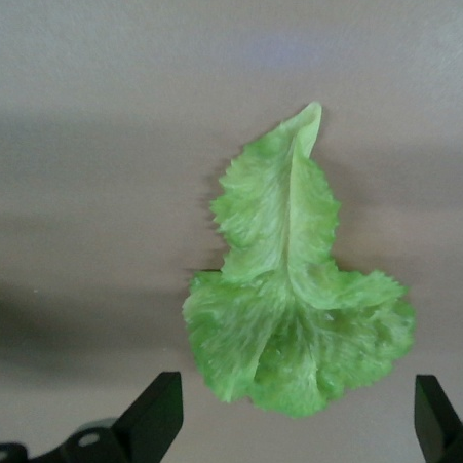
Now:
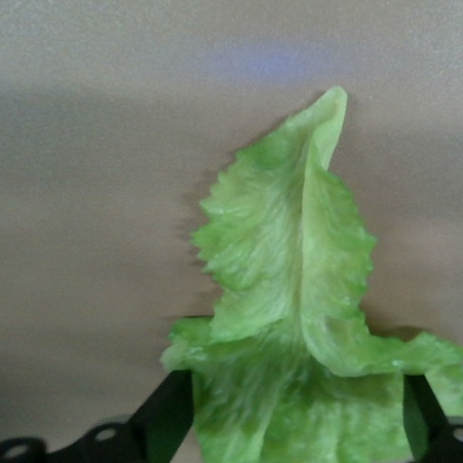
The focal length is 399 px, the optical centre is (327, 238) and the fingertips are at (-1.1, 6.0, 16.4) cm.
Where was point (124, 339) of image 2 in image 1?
[155, 286]
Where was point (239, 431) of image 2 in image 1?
[241, 355]
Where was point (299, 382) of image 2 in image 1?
[286, 321]
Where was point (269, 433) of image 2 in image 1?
[264, 361]
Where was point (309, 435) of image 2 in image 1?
[295, 362]
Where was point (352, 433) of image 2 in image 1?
[328, 362]
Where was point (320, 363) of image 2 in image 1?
[303, 301]
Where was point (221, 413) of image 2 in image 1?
[227, 341]
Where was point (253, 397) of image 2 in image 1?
[252, 329]
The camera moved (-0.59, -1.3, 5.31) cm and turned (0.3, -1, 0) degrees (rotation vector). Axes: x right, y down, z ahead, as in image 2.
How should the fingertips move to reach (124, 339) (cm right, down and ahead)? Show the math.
Same point in image 1: (155, 286)
Lens distortion: small
Without the rotation = (155, 286) rotated by (-0.3, 1, 0) degrees = (163, 288)
Disparity in y = 288 - 339 = -51 px
Pixels from centre = 288 - 238 = 50 px
Depth = (focal length * move down - pixels from centre * move ahead) / disparity = (399 * (-1.3) - 50 * 5.31) / (-51) = (-518.7 - 265.5) / (-51) = -784.2 / (-51) = 15.4 cm
Right of the camera = (x - centre x) * depth / focal length = (124 - 327) * 15.4 / 399 = -7.8 cm
Down from the camera = (y - centre y) * depth / focal length = (339 - 238) * 15.4 / 399 = 3.9 cm
Offset = (right, down, depth) - fingertips = (-7.8, 3.9, 15.4) - (-1.1, 6.0, 16.4) = (-6.7, -2.1, -1.0) cm
Between the fingers? no
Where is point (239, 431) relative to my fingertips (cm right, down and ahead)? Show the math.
Same point in image 1: (241, 355)
Lens distortion: small
Without the rotation = (241, 355) rotated by (-0.3, 1, 0) degrees = (248, 357)
Disparity in y = 357 - 431 = -74 px
Pixels from centre = 357 - 238 = 119 px
Depth = (focal length * move down - pixels from centre * move ahead) / disparity = (399 * (-1.3) - 119 * 5.31) / (-74) = (-518.7 - 631.89) / (-74) = -1150.59 / (-74) = 15.5 cm
Right of the camera = (x - centre x) * depth / focal length = (239 - 327) * 15.5 / 399 = -3.4 cm
Down from the camera = (y - centre y) * depth / focal length = (431 - 238) * 15.5 / 399 = 7.5 cm
Offset = (right, down, depth) - fingertips = (-3.4, 7.5, 15.5) - (-1.1, 6.0, 16.4) = (-2.3, 1.5, -0.9) cm
Between the fingers? maybe
